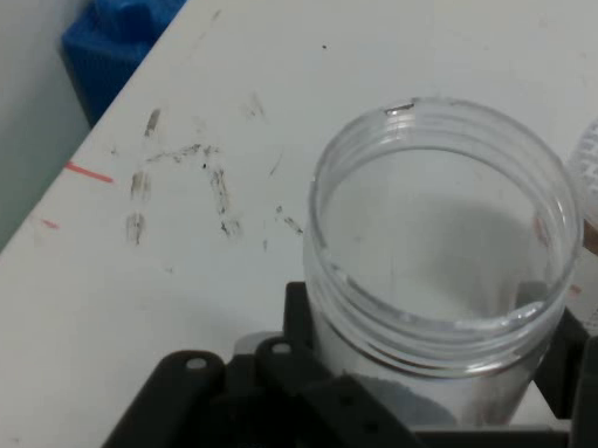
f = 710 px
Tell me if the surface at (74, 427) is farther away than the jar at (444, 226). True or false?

true

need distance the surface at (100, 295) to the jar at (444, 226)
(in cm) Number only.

25.4

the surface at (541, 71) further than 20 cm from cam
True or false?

true

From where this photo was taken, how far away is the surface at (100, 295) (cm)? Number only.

39.1

